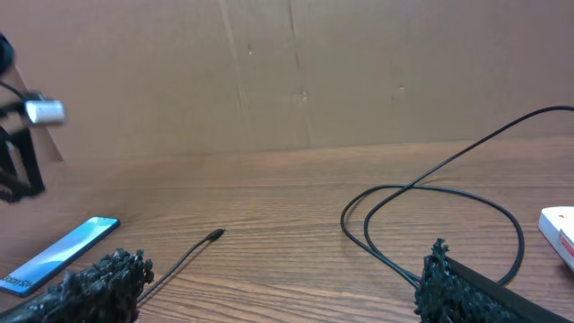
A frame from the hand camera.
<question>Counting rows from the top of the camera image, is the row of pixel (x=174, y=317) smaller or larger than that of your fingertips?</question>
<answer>larger</answer>
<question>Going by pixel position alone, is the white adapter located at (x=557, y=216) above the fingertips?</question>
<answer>yes</answer>
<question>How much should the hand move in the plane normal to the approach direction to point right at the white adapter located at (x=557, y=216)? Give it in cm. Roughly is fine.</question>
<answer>29 centimetres right, 11 centimetres down</answer>
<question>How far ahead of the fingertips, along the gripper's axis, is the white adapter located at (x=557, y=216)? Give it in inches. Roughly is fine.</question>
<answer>7 inches</answer>
